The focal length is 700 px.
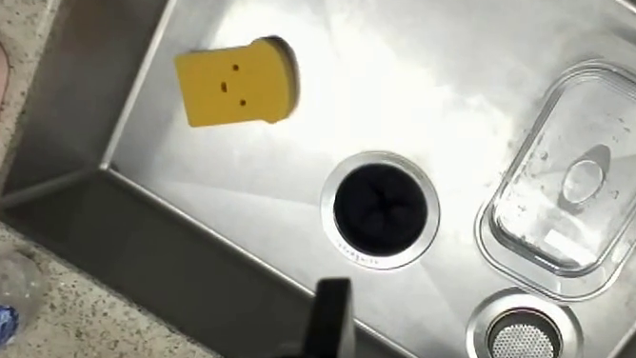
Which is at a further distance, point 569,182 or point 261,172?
point 261,172

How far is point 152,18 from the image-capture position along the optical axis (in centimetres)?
65.9

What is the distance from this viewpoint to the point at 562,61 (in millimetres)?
579

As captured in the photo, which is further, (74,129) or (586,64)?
(74,129)

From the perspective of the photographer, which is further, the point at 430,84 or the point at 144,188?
the point at 144,188

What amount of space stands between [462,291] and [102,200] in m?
0.351

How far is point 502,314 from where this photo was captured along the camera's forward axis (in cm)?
64.1

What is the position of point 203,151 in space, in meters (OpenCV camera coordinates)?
(-0.108, -0.025, 0.701)

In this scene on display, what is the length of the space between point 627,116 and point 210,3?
379 millimetres

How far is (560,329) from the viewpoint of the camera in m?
0.626

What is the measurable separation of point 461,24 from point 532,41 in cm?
6.2

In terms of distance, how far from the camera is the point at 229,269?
0.687 metres

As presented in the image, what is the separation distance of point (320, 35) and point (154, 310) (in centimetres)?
27.5

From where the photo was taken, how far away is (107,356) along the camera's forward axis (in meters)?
0.601

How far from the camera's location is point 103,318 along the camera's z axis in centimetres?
59.6

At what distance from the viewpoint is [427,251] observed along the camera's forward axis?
2.146 ft

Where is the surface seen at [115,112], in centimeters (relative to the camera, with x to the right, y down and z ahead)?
(-18.6, -6.0, 69.7)

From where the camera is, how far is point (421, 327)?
0.675m

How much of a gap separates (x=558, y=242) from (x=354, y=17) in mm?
270

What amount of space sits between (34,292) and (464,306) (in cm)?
37.3

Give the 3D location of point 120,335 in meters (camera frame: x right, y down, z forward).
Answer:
(-0.160, 0.130, 0.593)
